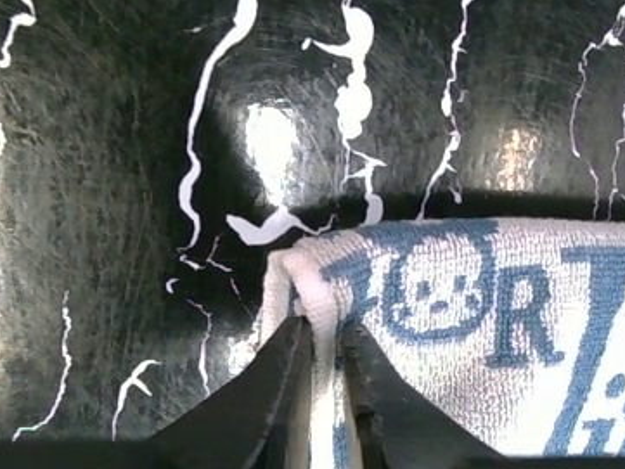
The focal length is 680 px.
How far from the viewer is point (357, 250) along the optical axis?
143 millimetres

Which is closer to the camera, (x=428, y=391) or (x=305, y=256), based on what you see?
(x=428, y=391)

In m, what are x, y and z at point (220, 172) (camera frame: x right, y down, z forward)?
(-0.020, -0.014, 0.153)

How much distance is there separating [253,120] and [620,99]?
95mm

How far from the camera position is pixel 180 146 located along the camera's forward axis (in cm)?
14.9

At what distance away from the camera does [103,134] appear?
145 mm

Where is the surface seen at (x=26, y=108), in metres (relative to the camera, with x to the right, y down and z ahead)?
(-0.058, -0.026, 0.140)

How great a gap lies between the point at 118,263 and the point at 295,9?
68 mm

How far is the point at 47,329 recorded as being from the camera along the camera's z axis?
154 millimetres

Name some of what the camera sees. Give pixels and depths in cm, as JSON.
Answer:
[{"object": "towel", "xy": [610, 333], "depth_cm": 15.6}]

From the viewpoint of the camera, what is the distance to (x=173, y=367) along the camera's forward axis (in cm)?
16.3

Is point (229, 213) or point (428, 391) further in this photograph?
point (229, 213)

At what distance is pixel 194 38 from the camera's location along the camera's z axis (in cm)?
14.3

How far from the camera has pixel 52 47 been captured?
13.8cm

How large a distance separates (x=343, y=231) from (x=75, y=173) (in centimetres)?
5.9

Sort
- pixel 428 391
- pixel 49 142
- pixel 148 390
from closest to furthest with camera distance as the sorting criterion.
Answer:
1. pixel 428 391
2. pixel 49 142
3. pixel 148 390

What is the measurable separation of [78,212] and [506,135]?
102 millimetres

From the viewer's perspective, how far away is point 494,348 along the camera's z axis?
15.1 cm
